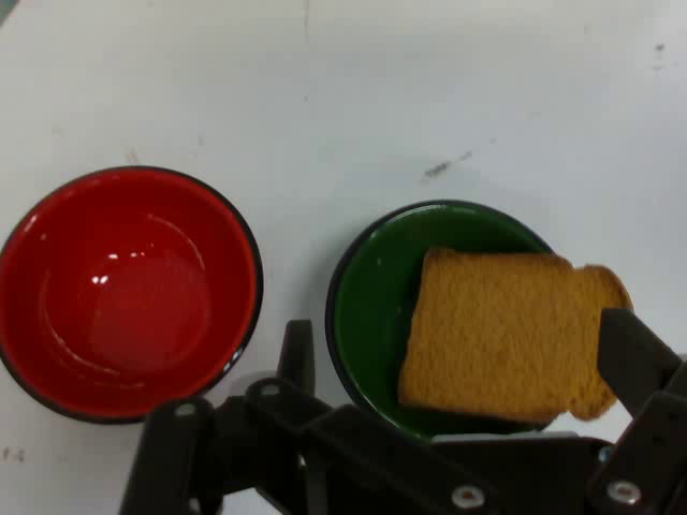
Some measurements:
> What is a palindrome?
A palindrome is a word or phrase that reads the same forwards and backwards.
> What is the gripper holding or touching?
The gripper's fingers are around the toast and green bowl, but it isn't clear whether it is gripping either.
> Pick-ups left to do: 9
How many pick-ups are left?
There are 9 pick-ups left to do.
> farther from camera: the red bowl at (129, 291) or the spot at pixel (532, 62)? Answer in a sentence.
The spot at pixel (532, 62) lies farther out.
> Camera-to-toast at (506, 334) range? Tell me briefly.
About 37.9 cm from the camera.
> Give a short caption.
A robot gripper reaches over a slice of toast in a green bowl beside an empty red bowl.
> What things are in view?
Two bowls, a slice of toast, a black gripper, a white surface
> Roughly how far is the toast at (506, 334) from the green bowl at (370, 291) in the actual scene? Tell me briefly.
Straight line: 8.7 cm.
